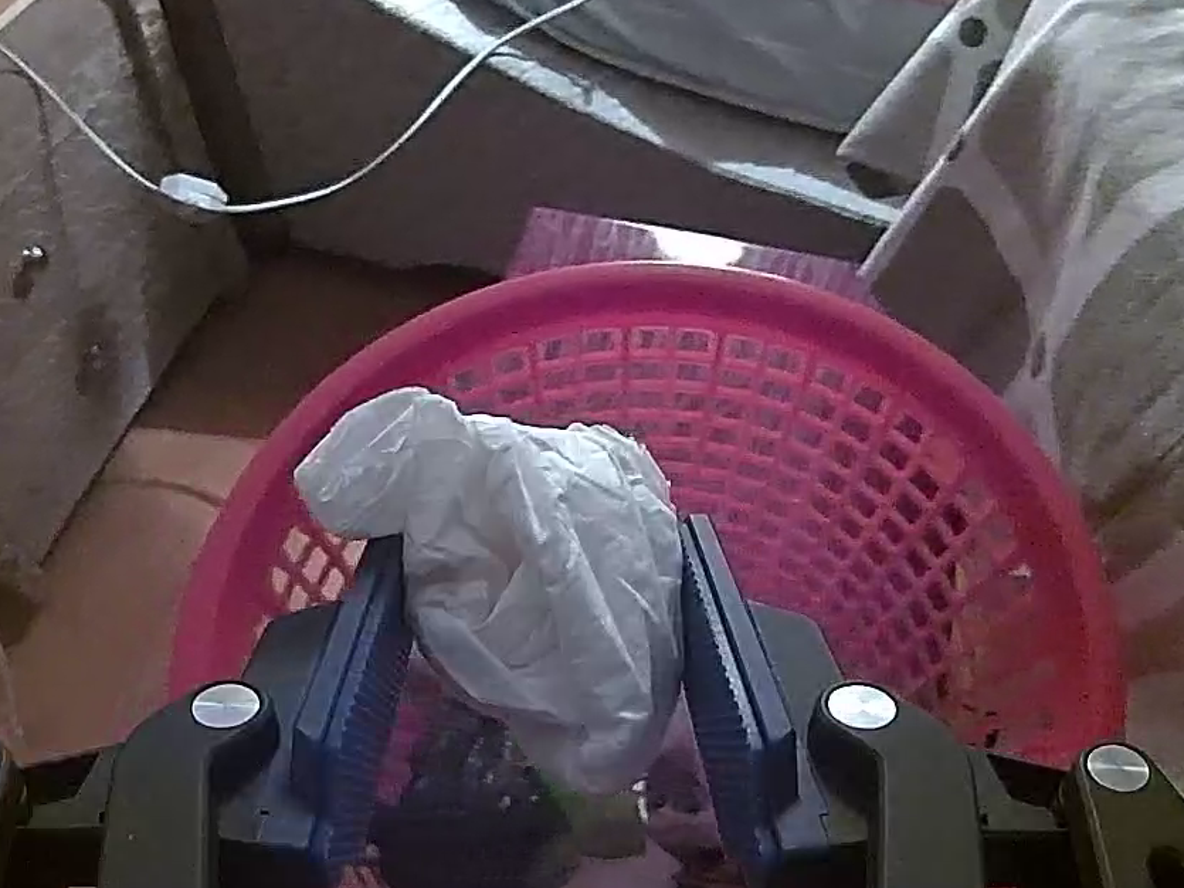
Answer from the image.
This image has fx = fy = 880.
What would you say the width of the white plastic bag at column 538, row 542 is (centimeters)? 3.8 cm or so.
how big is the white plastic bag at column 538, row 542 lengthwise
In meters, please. 0.055 m or so.
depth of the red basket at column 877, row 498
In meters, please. 0.231 m.
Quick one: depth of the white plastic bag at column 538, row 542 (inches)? About 4.1 in from the camera.
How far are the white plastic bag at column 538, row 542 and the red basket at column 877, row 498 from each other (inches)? That's roughly 6.4 in.
